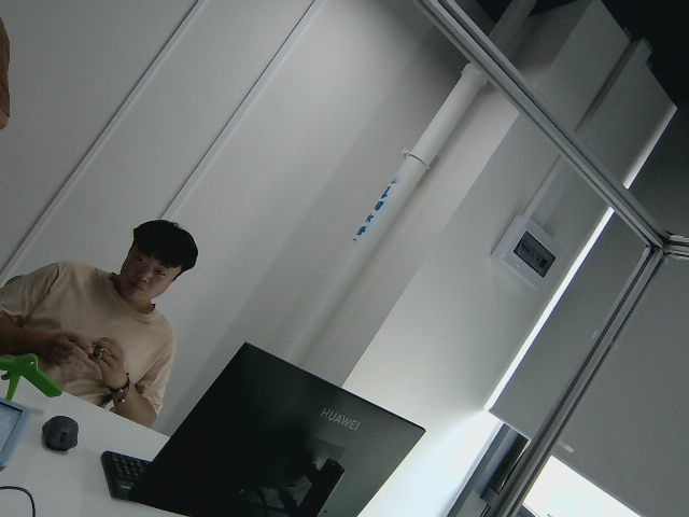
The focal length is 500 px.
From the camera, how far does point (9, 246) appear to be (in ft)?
7.315

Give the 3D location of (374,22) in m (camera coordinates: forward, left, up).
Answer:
(2.664, -0.152, 1.256)

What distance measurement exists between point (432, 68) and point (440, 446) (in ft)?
6.694

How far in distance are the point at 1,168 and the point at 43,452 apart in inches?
65.84

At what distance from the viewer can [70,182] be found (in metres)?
2.265

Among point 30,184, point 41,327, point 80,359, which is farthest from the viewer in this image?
point 30,184

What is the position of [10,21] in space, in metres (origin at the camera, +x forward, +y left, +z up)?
(2.087, 1.417, 0.996)

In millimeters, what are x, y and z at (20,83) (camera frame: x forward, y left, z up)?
(2142, 1404, 749)

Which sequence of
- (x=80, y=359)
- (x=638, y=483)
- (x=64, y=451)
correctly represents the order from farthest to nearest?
(x=638, y=483), (x=80, y=359), (x=64, y=451)

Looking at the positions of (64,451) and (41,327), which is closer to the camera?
(64,451)

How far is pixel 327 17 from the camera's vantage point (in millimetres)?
2568

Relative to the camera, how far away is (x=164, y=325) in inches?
66.78

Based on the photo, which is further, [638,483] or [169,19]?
[169,19]

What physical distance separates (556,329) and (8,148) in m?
2.666

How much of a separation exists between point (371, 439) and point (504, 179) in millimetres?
1643

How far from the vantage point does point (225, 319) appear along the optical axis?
8.676ft

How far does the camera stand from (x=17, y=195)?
2.209 m

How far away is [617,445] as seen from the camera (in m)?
2.013

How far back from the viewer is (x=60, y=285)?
153.6 centimetres

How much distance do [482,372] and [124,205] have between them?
1.920 metres

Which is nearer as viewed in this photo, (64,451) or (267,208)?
(64,451)

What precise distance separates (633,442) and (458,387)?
0.755 meters

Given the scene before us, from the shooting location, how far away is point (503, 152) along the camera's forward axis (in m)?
2.285
